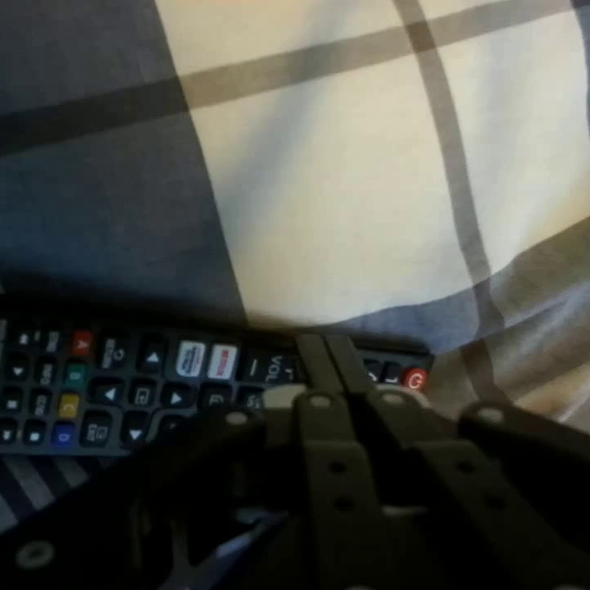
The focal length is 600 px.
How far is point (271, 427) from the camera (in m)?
0.124
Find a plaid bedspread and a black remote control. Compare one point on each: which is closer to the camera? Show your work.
Plaid bedspread: pixel (432, 170), depth ≈ 18.7 cm
Black remote control: pixel (16, 375), depth ≈ 15.0 cm
Depths: 15.0 < 18.7
Closer: black remote control
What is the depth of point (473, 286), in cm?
19.7
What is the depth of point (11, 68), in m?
0.142
